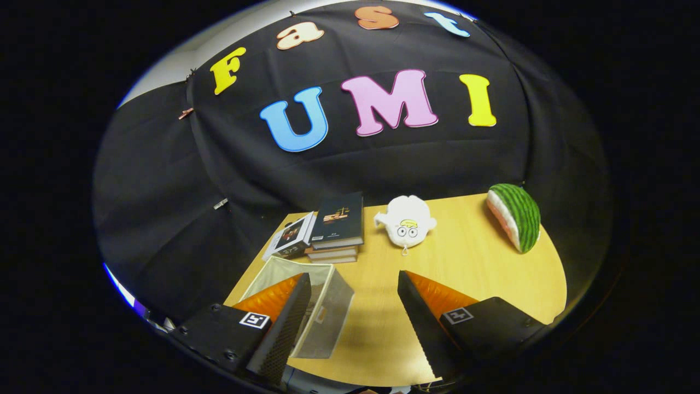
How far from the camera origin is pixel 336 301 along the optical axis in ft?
1.096

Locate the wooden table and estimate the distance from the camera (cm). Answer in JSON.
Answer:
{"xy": [471, 273], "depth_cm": 37.3}

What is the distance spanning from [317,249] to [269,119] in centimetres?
73.6

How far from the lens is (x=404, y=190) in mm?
849

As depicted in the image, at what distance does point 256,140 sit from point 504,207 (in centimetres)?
112.7

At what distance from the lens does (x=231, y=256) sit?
0.926m

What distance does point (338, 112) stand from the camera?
2.231 feet

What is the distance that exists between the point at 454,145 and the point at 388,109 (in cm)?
35.0

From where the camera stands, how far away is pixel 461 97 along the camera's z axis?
21.23 inches

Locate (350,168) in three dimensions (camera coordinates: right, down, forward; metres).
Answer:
(-0.020, -0.191, 0.832)

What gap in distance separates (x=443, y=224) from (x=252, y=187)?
1.028 metres

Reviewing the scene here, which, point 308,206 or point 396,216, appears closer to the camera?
point 396,216

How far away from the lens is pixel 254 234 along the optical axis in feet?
3.560

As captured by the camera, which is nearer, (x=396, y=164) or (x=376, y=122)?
(x=376, y=122)

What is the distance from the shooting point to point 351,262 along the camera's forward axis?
560 mm

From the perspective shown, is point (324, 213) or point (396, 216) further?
point (324, 213)

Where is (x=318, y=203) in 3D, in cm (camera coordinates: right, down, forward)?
(-19.9, -0.5, 96.1)

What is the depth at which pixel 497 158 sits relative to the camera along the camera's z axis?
2.178 ft
